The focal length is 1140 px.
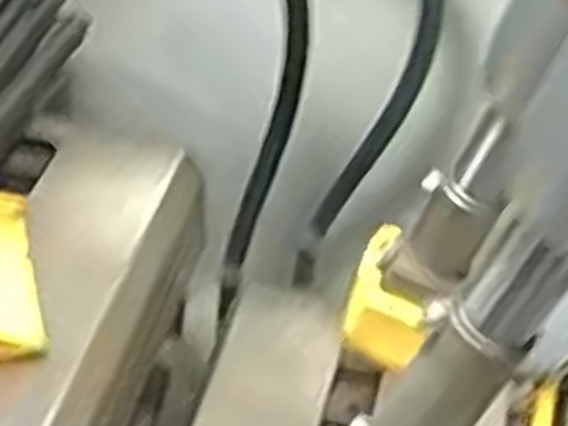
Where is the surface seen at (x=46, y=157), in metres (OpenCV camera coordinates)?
(-0.142, -0.034, 0.685)

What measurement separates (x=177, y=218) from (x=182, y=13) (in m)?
0.226

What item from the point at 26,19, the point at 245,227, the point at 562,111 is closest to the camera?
the point at 562,111

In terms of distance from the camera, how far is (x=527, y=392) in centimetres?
68.0

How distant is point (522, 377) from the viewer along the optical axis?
0.681 meters

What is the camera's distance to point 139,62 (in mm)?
837

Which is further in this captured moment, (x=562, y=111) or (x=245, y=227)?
(x=245, y=227)

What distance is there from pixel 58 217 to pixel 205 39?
0.816 feet

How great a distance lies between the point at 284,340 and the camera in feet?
2.315

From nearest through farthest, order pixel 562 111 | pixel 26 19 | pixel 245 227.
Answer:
pixel 562 111
pixel 26 19
pixel 245 227

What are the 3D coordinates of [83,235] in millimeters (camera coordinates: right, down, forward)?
(-109, 12, 624)

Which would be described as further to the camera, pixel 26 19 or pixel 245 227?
pixel 245 227

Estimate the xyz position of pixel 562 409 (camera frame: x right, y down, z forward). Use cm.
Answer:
(17.3, 12.2, 70.7)

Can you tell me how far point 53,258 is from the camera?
0.609 metres

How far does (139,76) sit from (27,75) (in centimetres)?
16.2

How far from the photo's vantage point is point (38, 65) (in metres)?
0.695

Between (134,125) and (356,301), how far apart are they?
1.053ft

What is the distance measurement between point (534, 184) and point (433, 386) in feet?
0.343

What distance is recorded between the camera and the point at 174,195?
2.160 ft

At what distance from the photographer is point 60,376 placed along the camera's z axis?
56.1cm

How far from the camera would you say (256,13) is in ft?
2.710

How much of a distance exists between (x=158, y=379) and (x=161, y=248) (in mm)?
159
